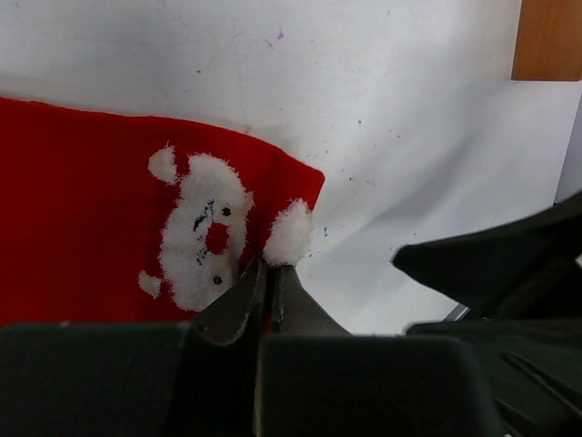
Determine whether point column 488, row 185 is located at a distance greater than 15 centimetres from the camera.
yep
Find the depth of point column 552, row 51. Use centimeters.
26.8 centimetres from the camera.
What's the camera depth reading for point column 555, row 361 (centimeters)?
I'd estimate 12.3 centimetres.
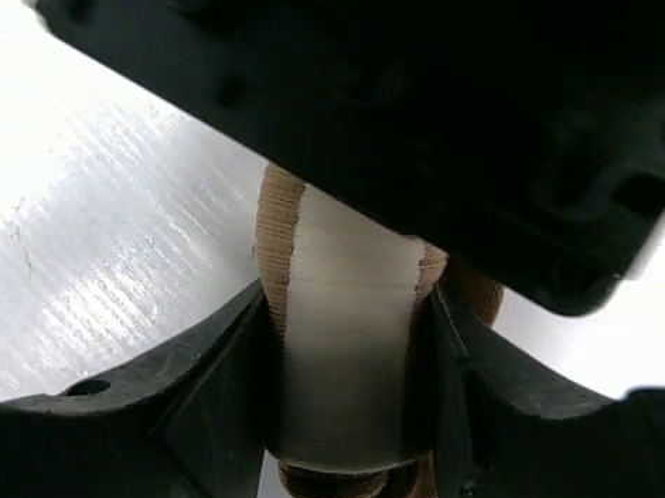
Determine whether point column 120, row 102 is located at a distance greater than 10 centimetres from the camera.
yep
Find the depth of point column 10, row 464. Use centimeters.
4.9 centimetres from the camera.
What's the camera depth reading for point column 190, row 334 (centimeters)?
I'd estimate 10.4 centimetres.
